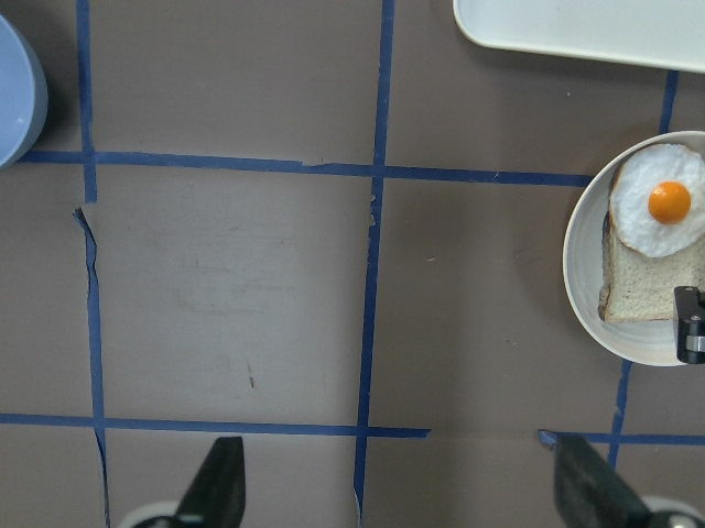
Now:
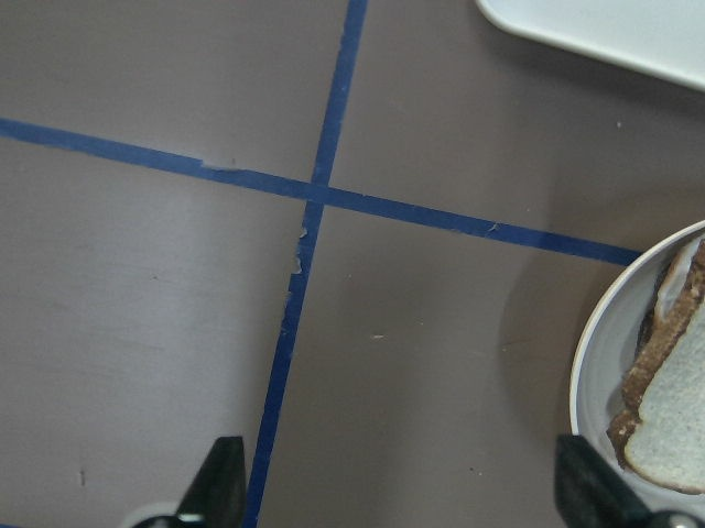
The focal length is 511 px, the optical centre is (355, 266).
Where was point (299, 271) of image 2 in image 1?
[373, 223]
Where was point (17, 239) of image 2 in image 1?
[193, 231]
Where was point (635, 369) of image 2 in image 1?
[603, 250]
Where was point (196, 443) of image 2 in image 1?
[322, 349]
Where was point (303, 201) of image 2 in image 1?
[370, 178]
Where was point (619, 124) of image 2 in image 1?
[569, 93]
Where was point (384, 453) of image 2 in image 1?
[447, 338]
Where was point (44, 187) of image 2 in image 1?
[206, 195]
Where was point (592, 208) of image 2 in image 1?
[559, 151]
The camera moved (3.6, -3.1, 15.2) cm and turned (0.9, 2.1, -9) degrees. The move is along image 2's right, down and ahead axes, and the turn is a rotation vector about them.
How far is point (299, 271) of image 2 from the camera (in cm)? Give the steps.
Match in image 1: (373, 223)
Lens distortion: small
Corrected for the turn = (373, 223) rotated by (-0.9, -2.1, 9) degrees = (360, 233)
Parallax in x = 360 − 299 = 61 px
Pixels from centre = 360 − 355 = 5 px
Depth = (focal length × move right − pixels from centre × move ahead) / parallax = (511 × 3.6 − 5 × 15.2) / 61 = (1839.6 − 76) / 61 = 1763.6 / 61 = 28.9 cm
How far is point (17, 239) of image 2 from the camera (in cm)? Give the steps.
Match in image 1: (193, 231)
Lens distortion: small
Corrected for the turn = (193, 231) rotated by (-0.9, -2.1, 9) degrees = (179, 212)
Parallax in x = 179 − 17 = 162 px
Pixels from centre = 179 − 355 = -176 px
Depth = (focal length × move right − pixels from centre × move ahead) / parallax = (511 × 3.6 − (-176) × 15.2) / 162 = (1839.6 − (-2675.2)) / 162 = 4514.8 / 162 = 27.9 cm
